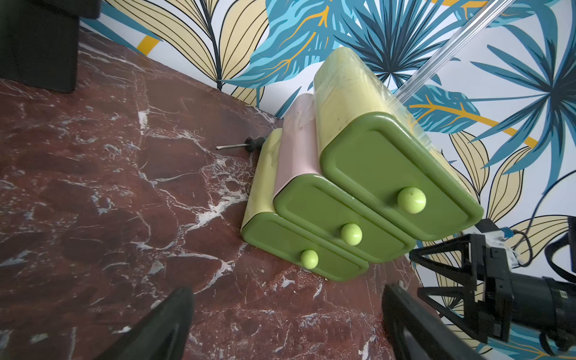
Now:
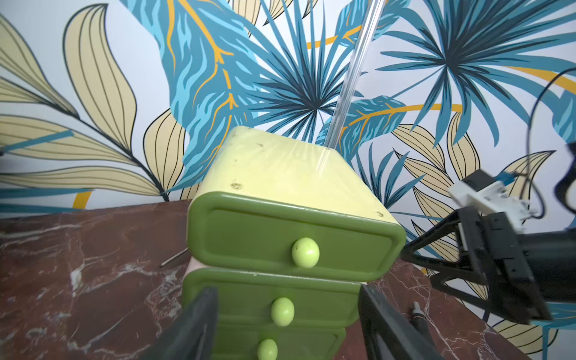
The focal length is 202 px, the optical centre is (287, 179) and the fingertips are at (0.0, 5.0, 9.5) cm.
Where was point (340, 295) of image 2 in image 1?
[394, 239]
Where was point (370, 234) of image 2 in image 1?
[459, 207]
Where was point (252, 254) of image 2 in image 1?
[365, 183]
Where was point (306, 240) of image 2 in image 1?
[420, 191]
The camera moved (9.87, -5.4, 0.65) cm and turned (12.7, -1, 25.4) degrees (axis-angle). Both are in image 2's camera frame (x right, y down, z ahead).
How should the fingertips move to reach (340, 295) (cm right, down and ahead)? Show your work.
Same point in image 1: (394, 239)
Lens distortion: small
Without the rotation = (394, 239) rotated by (-12.7, 1, -25.4) degrees = (433, 232)
Shift in x = 433 − 340 = 93 px
Pixels from centre = 433 − 287 = 146 px
Depth = (focal length × move right − pixels from centre × move ahead) ÷ shift = (202 × 9.87 − 146 × 0.65) ÷ 93 = (1993.74 − 94.9) ÷ 93 = 1898.84 ÷ 93 = 20.4 cm
Right of the camera ≈ 5.3 cm
Down from the camera ≈ 11.0 cm
From the fingertips = (right, down, depth) − fingertips = (5.3, 11.0, 20.4) − (0.0, 5.0, 9.5) = (5.3, 6.0, 10.9) cm
If I closed now, would that point be between the fingertips? no
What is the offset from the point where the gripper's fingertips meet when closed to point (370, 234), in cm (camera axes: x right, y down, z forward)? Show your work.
Same point in image 1: (459, 207)
Lens distortion: small
Without the rotation = (459, 207) rotated by (-12.7, 1, -25.4) degrees = (472, 172)
Shift in x = 472 − 370 = 102 px
Pixels from centre = 472 − 287 = 185 px
Depth = (focal length × move right − pixels from centre × move ahead) ÷ shift = (202 × 9.87 − 185 × 0.65) ÷ 102 = (1993.74 − 120.25) ÷ 102 = 1873.49 ÷ 102 = 18.4 cm
Right of the camera ≈ 7.6 cm
Down from the camera ≈ 4.7 cm
From the fingertips = (right, down, depth) − fingertips = (7.6, 4.7, 18.4) − (0.0, 5.0, 9.5) = (7.6, -0.3, 8.9) cm
If I closed now, would that point be between the fingertips? no
